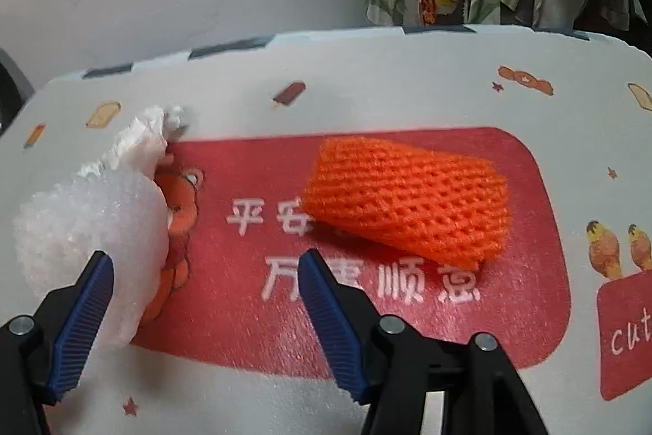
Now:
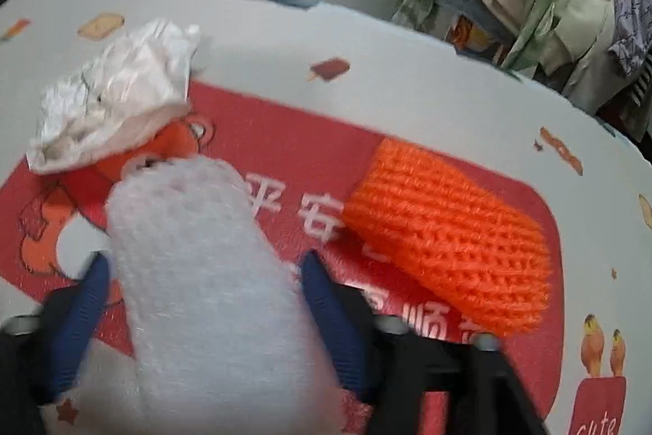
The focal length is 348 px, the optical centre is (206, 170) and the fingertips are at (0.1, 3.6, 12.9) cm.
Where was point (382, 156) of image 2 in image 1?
[322, 153]
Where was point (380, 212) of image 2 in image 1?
[325, 198]
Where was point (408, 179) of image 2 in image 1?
[343, 164]
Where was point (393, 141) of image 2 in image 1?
[337, 138]
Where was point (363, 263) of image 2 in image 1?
[338, 243]
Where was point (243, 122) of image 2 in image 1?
[225, 162]
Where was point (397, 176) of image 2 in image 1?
[334, 165]
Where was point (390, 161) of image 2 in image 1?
[327, 155]
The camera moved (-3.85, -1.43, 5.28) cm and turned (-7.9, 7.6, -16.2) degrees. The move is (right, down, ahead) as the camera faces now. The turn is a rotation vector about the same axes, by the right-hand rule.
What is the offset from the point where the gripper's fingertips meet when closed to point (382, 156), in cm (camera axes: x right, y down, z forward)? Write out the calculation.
Same point in image 1: (322, 153)
Lens distortion: too large to triangulate
Depth by eye ≈ 15.1 cm
Right of the camera ≈ 8.4 cm
Down from the camera ≈ -0.7 cm
From the fingertips = (right, down, depth) - fingertips = (8.4, -0.7, 15.1) - (0.1, 3.6, 12.9) = (8.3, -4.3, 2.2) cm
Between the fingers? no
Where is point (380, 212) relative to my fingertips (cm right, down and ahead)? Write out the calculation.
Same point in image 1: (325, 198)
Lens distortion: too large to triangulate
Depth by eye ≈ 13.9 cm
Right of the camera ≈ 7.7 cm
Down from the camera ≈ 1.8 cm
From the fingertips = (right, down, depth) - fingertips = (7.7, 1.8, 13.9) - (0.1, 3.6, 12.9) = (7.6, -1.8, 1.0) cm
Between the fingers? no
